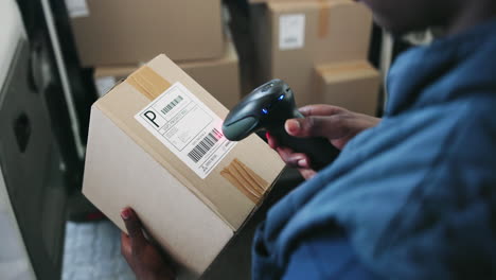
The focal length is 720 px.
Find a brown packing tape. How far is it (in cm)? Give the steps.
Location: (245, 180)
Opposite edges: (228, 165), (263, 194)
Span in pixels = √((263 - 228)² + (194 - 165)²) = 45 px
True span ≈ 6.3 cm
Depth = focal length × true span / span in pixels = 720 × 6.3 / 45 = 100.8 cm
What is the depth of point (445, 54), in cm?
69.7
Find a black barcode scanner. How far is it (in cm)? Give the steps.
Location: (273, 121)
Opposite edges: (240, 102), (336, 156)
Span in pixels = √((336 - 240)² + (156 - 102)²) = 110 px
True span ≈ 14.9 cm
Depth = focal length × true span / span in pixels = 720 × 14.9 / 110 = 97.5 cm
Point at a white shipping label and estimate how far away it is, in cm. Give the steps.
Location: (187, 128)
Opposite edges: (155, 99), (219, 161)
Span in pixels = √((219 - 155)² + (161 - 99)²) = 89 px
True span ≈ 12.4 cm
Depth = focal length × true span / span in pixels = 720 × 12.4 / 89 = 100.3 cm
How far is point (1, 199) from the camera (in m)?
1.113
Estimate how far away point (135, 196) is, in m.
1.013
